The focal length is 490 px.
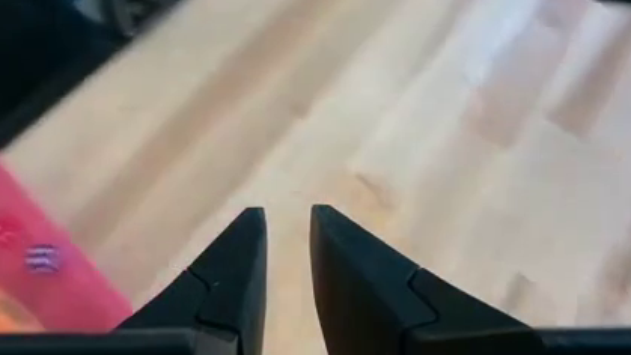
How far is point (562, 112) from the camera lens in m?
0.410

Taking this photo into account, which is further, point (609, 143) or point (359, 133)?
point (609, 143)

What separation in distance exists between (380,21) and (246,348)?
385mm

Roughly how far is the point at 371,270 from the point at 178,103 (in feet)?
0.981

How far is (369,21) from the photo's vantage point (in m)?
0.414

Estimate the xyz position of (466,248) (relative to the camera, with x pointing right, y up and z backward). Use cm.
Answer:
(9.8, -4.7, -34.4)

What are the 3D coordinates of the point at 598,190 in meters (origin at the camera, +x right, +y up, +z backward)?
(0.204, -0.009, -0.385)

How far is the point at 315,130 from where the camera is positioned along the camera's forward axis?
36.0cm

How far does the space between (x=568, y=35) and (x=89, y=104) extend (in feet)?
1.327

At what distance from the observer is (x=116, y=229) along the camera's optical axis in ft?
0.990

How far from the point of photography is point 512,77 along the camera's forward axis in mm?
416

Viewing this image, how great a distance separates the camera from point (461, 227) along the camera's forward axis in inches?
13.81

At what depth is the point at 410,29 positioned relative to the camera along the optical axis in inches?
16.49

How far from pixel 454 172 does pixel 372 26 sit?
0.460ft

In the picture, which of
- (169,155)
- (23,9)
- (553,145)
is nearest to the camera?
(169,155)

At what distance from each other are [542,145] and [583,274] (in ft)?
0.320

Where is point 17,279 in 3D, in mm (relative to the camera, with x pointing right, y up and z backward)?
(-179, -61, -275)

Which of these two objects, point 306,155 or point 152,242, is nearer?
point 152,242

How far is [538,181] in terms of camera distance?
1.241ft

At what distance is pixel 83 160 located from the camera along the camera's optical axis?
31.6cm

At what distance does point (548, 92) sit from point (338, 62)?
17.2 cm

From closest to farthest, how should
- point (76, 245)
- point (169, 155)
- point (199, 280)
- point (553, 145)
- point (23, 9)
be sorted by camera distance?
point (199, 280)
point (76, 245)
point (169, 155)
point (553, 145)
point (23, 9)
